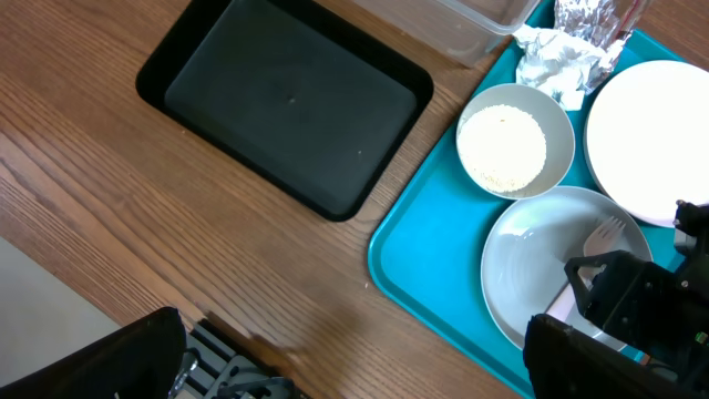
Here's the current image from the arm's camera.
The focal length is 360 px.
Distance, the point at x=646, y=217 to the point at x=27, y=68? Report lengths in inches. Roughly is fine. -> 28
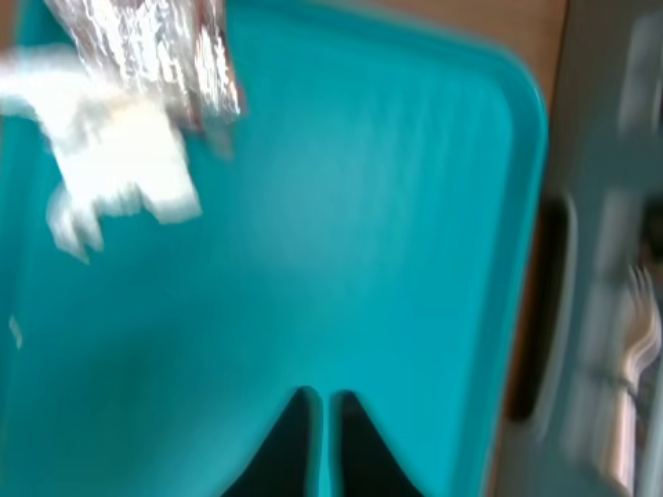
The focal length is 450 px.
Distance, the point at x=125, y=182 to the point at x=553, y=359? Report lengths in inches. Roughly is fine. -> 11
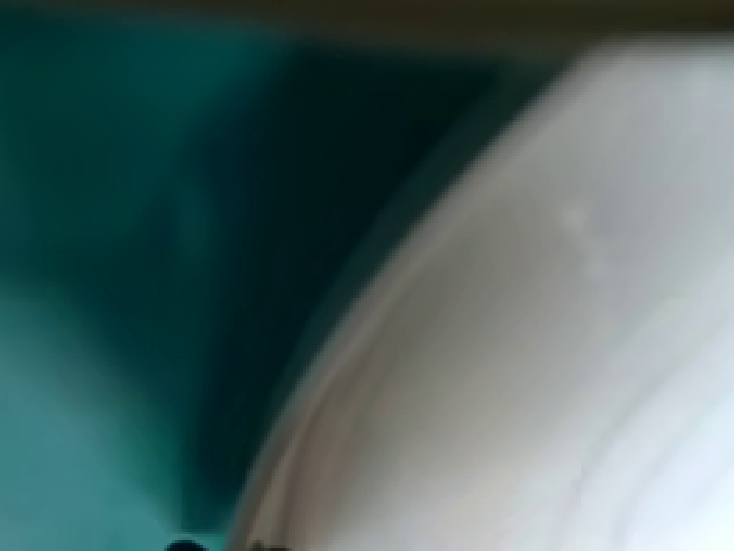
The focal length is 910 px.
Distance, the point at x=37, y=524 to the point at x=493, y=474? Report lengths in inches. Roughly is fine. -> 2
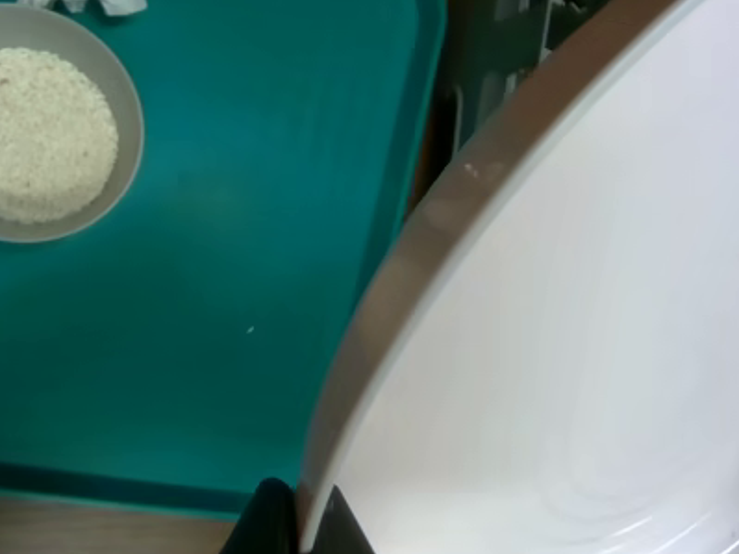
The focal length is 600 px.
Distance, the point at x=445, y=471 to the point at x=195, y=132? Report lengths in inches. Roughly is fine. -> 12
